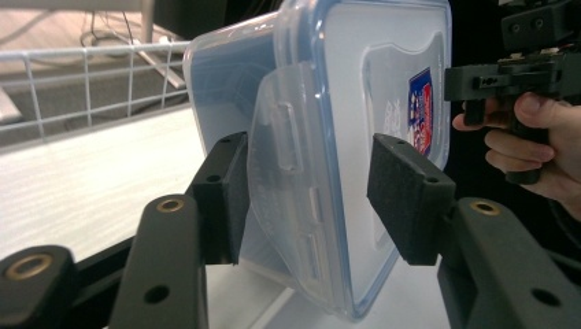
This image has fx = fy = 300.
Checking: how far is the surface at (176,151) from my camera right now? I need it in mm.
440 mm.

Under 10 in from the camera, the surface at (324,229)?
Yes.

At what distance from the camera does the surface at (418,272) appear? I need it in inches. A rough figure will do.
19 in.

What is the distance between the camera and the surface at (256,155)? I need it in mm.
130 mm.

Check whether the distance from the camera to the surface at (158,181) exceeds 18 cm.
Yes.

